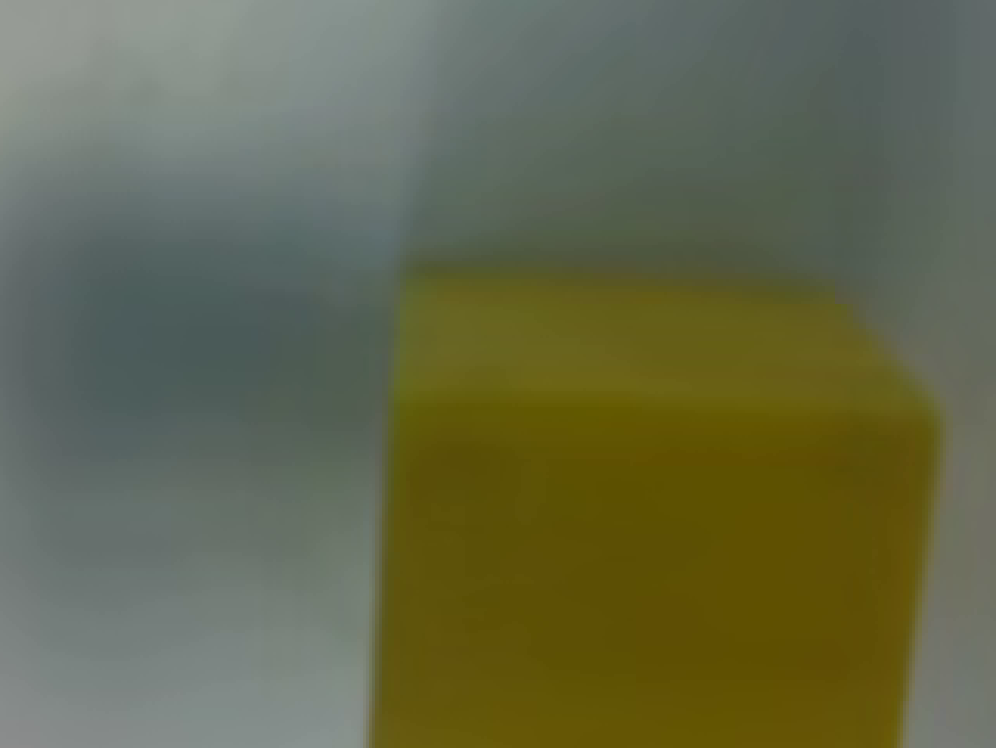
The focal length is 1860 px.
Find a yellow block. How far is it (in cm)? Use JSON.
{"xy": [662, 488], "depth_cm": 12.6}
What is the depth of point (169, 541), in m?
0.15
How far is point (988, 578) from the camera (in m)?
0.15
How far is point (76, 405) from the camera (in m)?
0.15
